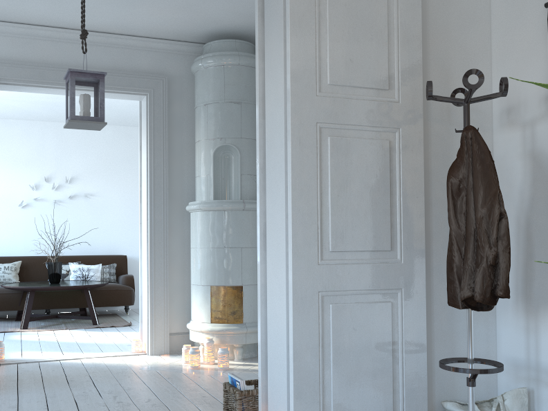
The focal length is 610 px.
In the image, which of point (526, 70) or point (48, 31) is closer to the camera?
point (526, 70)

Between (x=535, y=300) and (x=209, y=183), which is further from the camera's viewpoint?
(x=209, y=183)

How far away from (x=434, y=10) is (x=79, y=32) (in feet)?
10.9

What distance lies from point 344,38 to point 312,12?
0.18m

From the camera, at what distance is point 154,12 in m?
4.87

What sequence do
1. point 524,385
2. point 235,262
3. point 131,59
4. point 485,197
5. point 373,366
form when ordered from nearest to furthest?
point 485,197 → point 373,366 → point 524,385 → point 235,262 → point 131,59

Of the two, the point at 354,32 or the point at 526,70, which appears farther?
the point at 526,70

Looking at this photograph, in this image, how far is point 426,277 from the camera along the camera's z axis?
291cm

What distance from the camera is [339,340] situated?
2614 mm

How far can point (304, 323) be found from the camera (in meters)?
2.55

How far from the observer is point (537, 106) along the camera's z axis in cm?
286

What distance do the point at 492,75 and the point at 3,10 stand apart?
3.69 m

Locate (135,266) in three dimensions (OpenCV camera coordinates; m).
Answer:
(-2.13, 0.93, 9.29)

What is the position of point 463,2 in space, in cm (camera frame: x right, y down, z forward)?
(92, -99, 309)

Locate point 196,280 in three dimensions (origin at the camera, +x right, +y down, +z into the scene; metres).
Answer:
(-0.67, 0.64, 5.20)

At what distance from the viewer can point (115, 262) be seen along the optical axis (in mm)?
8928

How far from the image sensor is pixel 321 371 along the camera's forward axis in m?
2.57

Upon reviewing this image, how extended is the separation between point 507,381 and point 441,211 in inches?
34.7

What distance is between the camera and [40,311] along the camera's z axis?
28.6 ft

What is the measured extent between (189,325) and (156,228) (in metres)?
0.91

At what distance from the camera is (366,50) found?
9.03 feet

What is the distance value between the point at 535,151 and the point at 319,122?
3.37 feet

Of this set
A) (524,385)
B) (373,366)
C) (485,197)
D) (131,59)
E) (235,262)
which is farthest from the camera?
(131,59)
